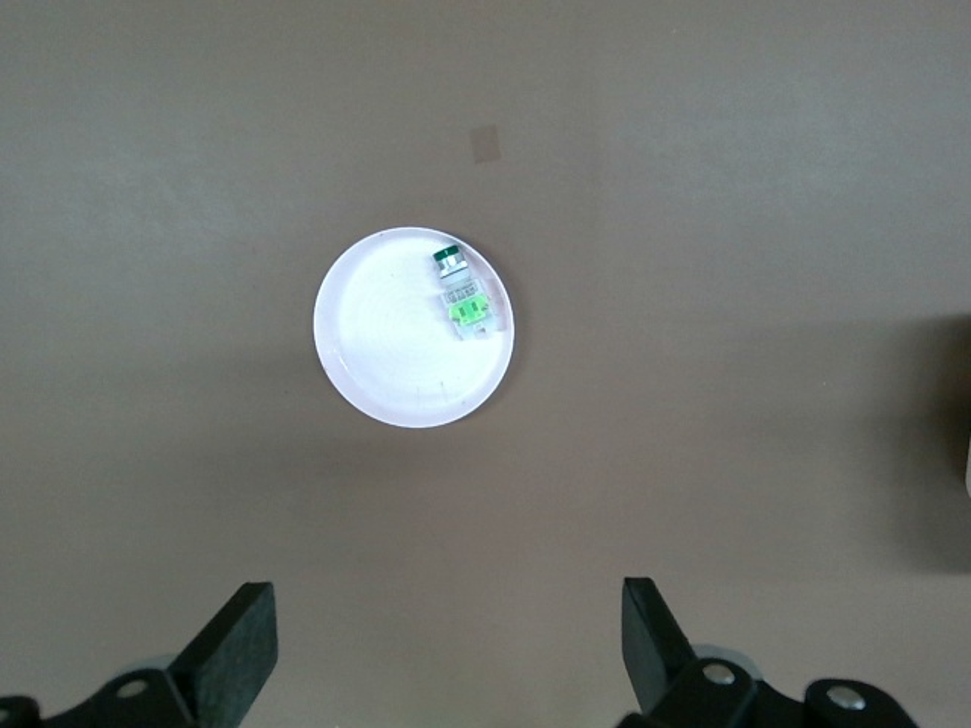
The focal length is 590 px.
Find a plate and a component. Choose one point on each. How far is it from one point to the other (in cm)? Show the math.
Plate: at (381, 342), depth ≈ 55.5 cm
Component: at (463, 296), depth ≈ 52.0 cm
Difference in the image plane ≈ 8.8 cm
Depth difference = 55.5 - 52.0 = 3.5 cm
Straight-line distance = √(difference in the image plane² + depth difference²) = √(8.8² + 3.5²) = 9.5 cm
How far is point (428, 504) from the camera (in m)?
0.588
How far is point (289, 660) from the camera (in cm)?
63.6
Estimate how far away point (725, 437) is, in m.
0.555
